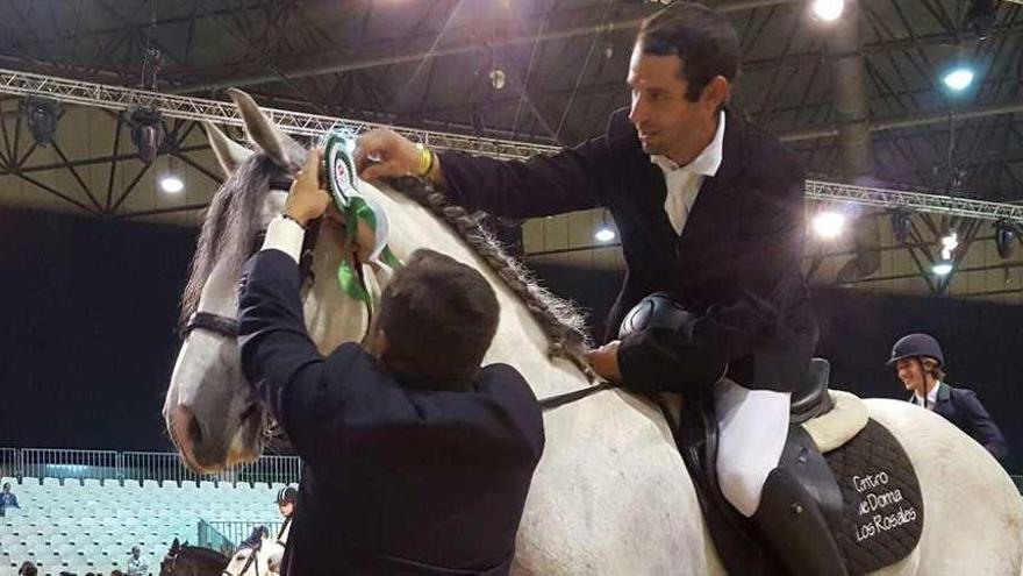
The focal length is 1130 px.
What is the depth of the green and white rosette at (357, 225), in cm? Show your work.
Endpoints: (349, 130), (370, 304)
Physical size ~ 29.9 cm
Size in the image = sqrt((370 - 349)**2 + (304 - 130)**2) = 175 px
Depth = focal length * physical size / size in the image = 1130 * 29.9 / 175 = 193.1 cm
